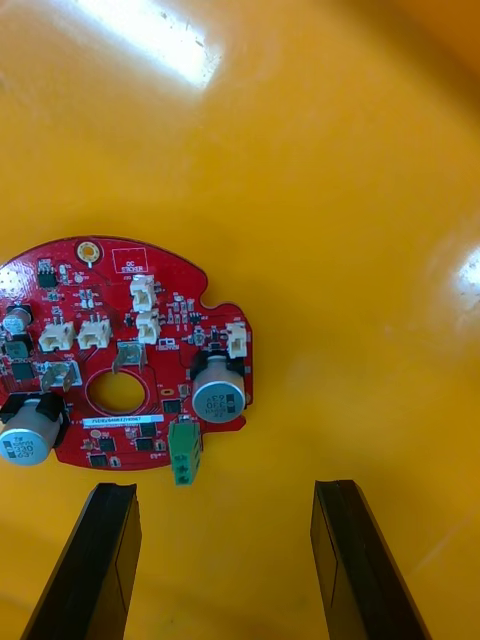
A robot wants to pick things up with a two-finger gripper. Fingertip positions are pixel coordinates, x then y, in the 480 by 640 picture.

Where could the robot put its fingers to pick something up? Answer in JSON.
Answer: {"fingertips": [[141, 449], [231, 441]]}

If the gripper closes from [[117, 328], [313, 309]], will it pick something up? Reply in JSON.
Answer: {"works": false, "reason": "slips"}

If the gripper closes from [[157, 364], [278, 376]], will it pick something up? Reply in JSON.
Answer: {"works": true}

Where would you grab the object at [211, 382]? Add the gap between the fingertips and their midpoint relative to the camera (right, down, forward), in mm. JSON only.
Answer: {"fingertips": [[157, 364], [278, 364]], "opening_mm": 38, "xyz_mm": [-4, 17, 123]}

